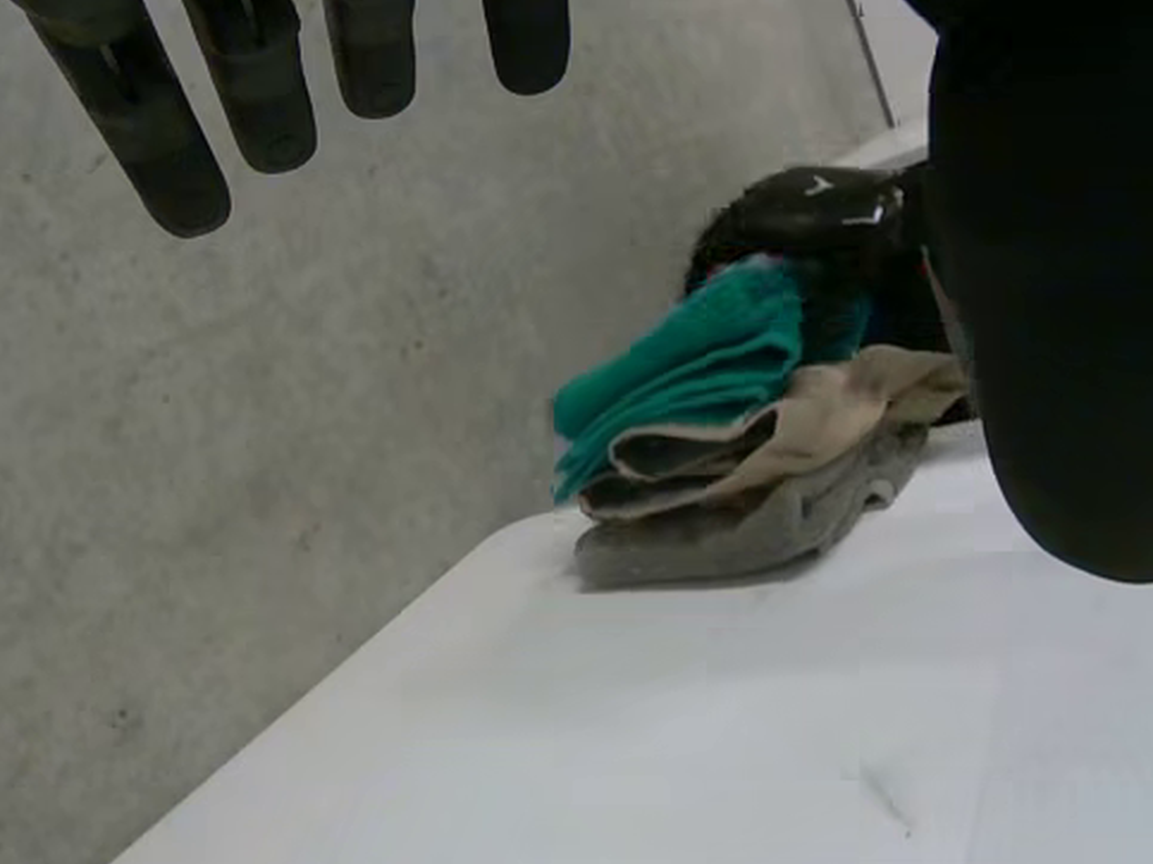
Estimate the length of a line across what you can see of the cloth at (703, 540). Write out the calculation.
Actual size ≈ 24.7 cm
Edges: (586, 580), (913, 469)
Apparent size = sqrt((913 - 586)^2 + (580 - 469)^2) = 345 px
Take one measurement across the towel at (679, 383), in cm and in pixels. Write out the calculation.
Actual size ≈ 20.6 cm
Edges: (557, 471), (800, 298)
Apparent size = sqrt((800 - 557)^2 + (471 - 298)^2) = 298 px
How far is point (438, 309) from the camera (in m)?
0.986
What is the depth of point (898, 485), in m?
0.641
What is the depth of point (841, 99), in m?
2.257
